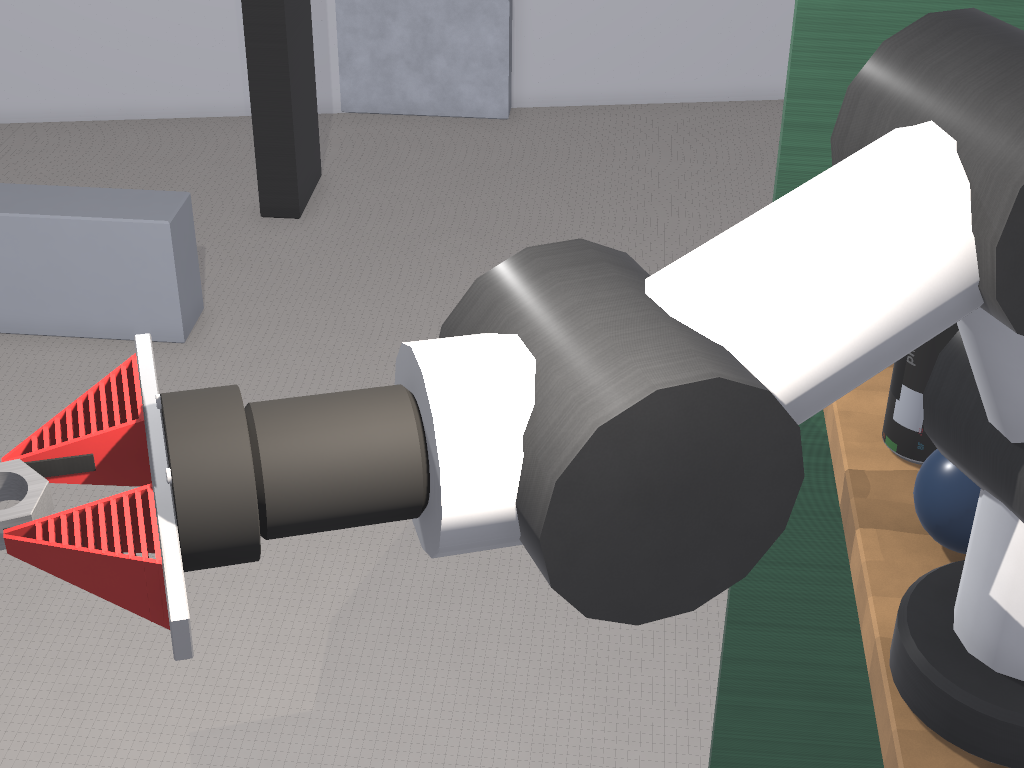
Depth of the surface at x=226, y=331 from the viewer? Tell me briefly.

Approximately 276 centimeters.

depth of the surface at x=890, y=133
Tell me briefly.

Roughly 55 centimeters.

Compute the depth of the surface at x=85, y=217 in camera coordinates. Tell me briefly.

260 centimeters or so.

